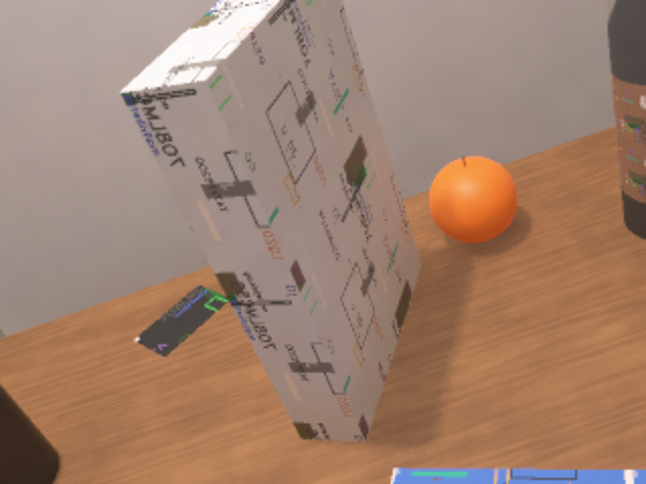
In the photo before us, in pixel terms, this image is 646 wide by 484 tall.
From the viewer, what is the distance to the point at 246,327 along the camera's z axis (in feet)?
1.595

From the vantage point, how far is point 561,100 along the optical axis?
883 millimetres

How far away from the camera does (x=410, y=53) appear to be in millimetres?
826

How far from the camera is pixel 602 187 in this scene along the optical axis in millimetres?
679

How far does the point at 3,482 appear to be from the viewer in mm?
570
